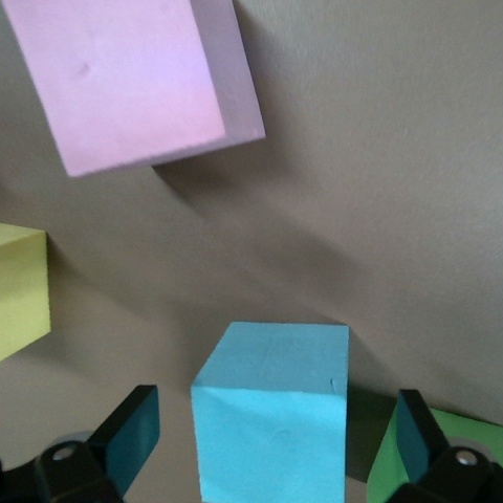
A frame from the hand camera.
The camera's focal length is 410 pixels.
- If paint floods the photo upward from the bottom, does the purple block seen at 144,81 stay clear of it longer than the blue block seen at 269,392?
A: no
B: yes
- B
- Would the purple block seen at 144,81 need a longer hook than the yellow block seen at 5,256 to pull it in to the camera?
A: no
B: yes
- A
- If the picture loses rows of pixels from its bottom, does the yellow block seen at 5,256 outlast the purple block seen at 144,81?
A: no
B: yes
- A
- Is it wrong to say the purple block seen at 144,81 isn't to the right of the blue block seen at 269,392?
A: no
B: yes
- A
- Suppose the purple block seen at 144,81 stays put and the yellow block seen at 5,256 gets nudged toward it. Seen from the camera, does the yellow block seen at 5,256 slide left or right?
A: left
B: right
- B
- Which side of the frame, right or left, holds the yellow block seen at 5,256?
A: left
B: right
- A
